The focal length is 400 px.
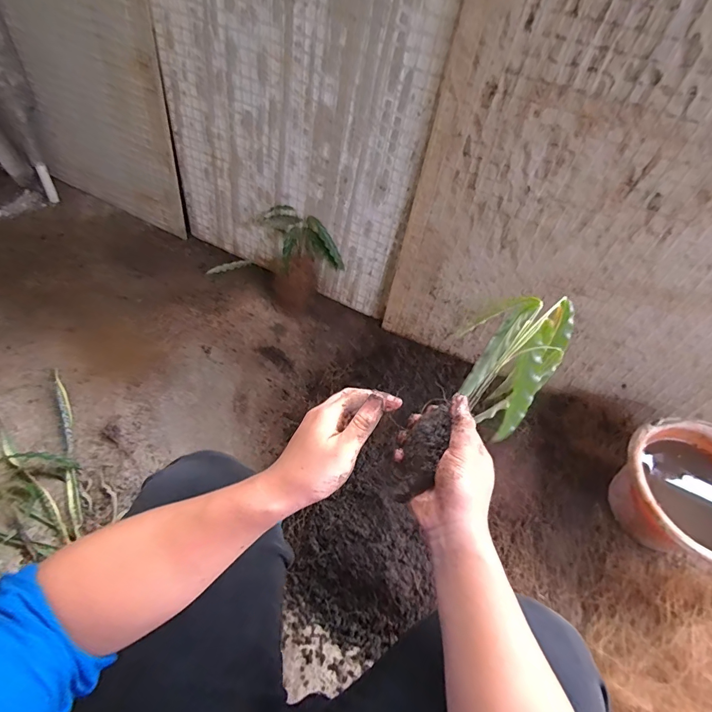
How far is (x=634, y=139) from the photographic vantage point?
1.831 ft

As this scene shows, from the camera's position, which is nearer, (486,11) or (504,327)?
(504,327)

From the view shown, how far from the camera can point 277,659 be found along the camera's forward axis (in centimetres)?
41.6

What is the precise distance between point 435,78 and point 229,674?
79.3cm

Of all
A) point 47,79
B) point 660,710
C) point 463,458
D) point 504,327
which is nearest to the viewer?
point 463,458

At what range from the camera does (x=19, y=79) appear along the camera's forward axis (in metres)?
0.92

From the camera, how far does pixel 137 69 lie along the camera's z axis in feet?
2.71

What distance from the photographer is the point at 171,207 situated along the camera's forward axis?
1048mm

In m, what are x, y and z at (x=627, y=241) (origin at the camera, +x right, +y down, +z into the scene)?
(0.443, -0.186, 0.648)

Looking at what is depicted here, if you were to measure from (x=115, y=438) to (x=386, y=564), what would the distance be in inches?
23.62

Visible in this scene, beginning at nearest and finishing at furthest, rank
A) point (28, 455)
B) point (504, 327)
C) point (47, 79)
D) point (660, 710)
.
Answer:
point (504, 327) < point (660, 710) < point (28, 455) < point (47, 79)

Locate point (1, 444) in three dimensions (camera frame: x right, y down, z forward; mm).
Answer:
(-721, 181, 802)

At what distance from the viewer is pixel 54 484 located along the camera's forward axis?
0.76 meters

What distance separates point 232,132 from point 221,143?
0.142 ft

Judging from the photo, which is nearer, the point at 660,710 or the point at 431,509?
the point at 431,509

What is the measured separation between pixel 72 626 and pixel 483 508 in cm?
30.9

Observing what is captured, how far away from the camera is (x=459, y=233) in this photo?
0.75m

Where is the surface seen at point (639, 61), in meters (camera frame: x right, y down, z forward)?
(0.361, -0.374, 0.505)

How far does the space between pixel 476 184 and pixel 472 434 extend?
1.678ft

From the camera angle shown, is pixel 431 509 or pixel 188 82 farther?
pixel 188 82

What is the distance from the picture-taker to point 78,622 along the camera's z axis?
0.897ft

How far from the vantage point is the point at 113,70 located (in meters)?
0.86

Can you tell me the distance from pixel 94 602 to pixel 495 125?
741 mm
